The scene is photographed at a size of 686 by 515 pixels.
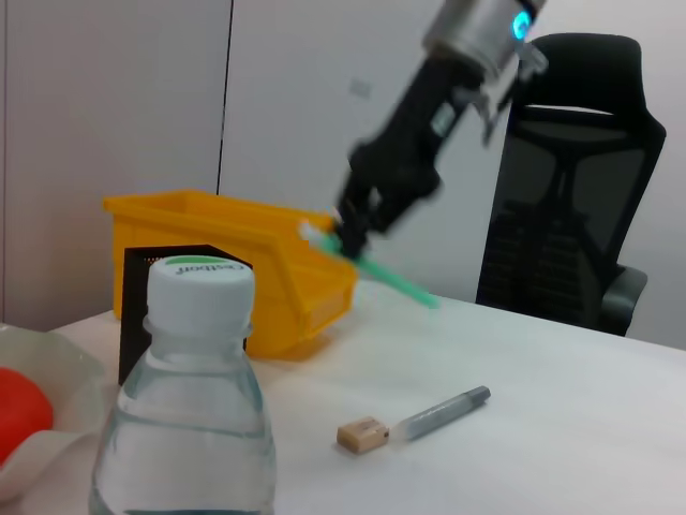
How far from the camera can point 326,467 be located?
1.408 feet

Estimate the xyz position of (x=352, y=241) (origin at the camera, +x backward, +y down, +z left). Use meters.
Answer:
(-0.471, -0.013, -0.012)

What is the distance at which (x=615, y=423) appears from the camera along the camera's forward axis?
1.806ft

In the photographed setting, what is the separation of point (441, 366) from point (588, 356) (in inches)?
7.52

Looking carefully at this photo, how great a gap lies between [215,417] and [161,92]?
65.9 cm

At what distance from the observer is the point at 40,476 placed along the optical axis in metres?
0.381

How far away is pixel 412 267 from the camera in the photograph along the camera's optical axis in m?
0.926

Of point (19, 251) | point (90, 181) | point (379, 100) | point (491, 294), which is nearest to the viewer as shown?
point (19, 251)

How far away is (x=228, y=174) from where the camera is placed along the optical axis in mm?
962

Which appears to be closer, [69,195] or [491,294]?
[69,195]

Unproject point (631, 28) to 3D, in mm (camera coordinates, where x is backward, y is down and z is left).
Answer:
(-1802, -634, -810)

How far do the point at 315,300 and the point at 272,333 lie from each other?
48 mm

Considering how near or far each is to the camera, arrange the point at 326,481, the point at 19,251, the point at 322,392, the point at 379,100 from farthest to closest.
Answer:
1. the point at 379,100
2. the point at 19,251
3. the point at 322,392
4. the point at 326,481

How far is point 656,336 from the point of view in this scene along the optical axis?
7.222 feet

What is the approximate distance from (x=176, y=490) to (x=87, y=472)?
23.5cm

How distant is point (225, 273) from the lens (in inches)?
7.73

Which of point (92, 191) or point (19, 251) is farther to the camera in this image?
point (92, 191)

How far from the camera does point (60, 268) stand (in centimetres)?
67.0

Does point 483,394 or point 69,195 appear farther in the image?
point 69,195

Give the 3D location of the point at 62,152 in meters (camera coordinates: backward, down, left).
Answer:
(-0.643, -0.105, 0.266)

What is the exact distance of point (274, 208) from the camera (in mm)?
696

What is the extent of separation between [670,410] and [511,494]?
25.2 centimetres

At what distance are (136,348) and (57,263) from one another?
23.4 cm
